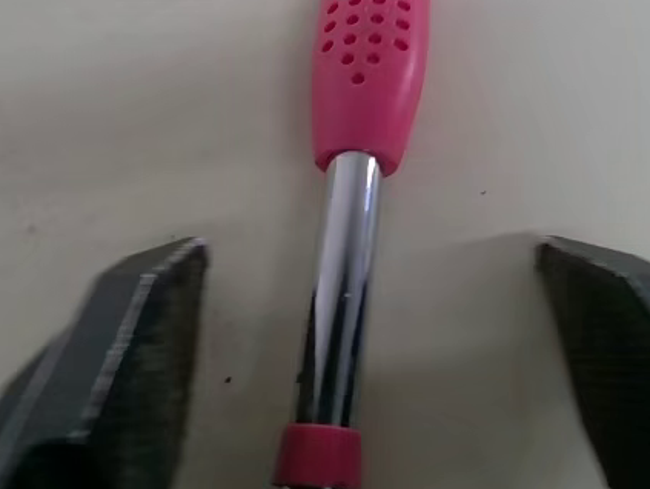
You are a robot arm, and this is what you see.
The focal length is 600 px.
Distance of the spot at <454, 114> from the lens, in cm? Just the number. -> 11.7
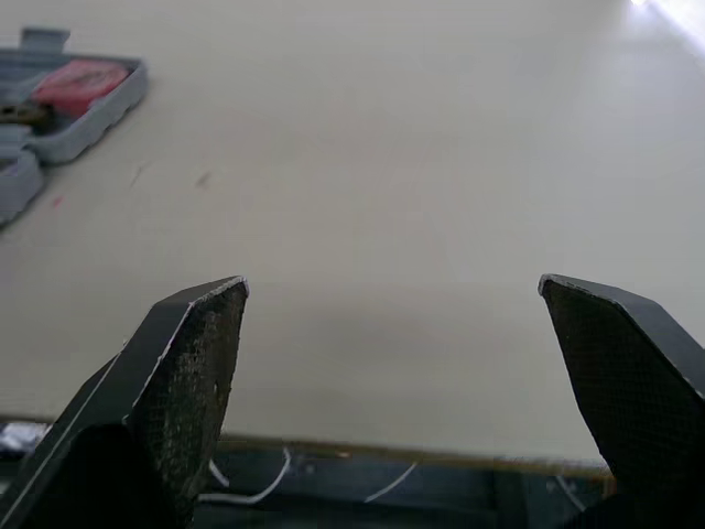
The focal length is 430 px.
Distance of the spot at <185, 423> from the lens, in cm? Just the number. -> 6.7
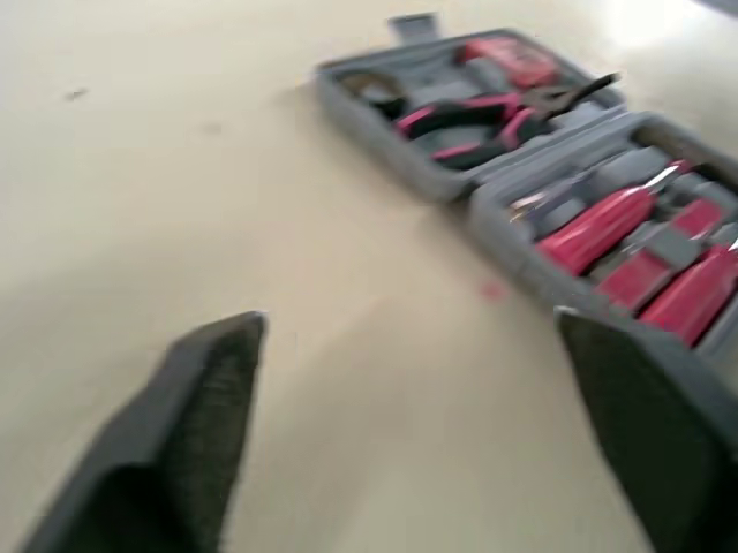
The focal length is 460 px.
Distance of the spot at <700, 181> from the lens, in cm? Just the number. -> 24.4
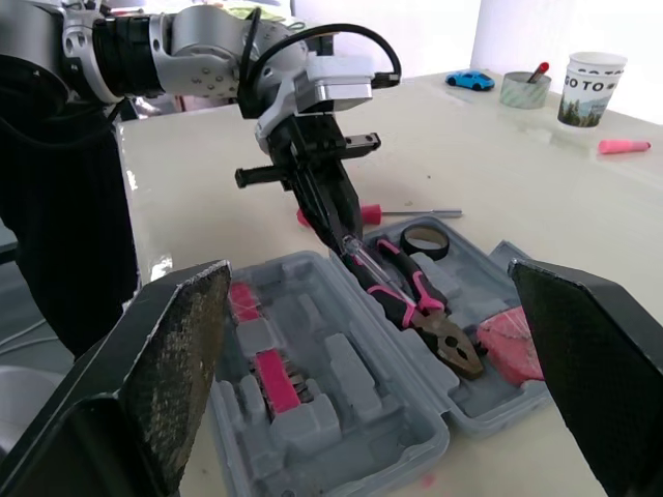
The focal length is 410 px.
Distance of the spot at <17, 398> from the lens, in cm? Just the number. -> 33.8
